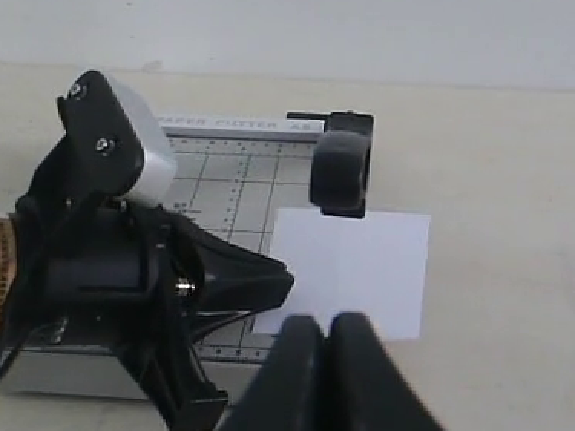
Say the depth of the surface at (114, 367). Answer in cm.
About 40.3 cm from the camera.
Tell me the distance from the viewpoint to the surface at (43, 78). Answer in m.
The depth is 0.707 m.
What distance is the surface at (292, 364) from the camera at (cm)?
About 9.9 cm from the camera.
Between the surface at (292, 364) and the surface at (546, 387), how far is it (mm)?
Estimated: 361 mm.
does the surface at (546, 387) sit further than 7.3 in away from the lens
yep
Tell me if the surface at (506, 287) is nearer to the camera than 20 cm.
nope
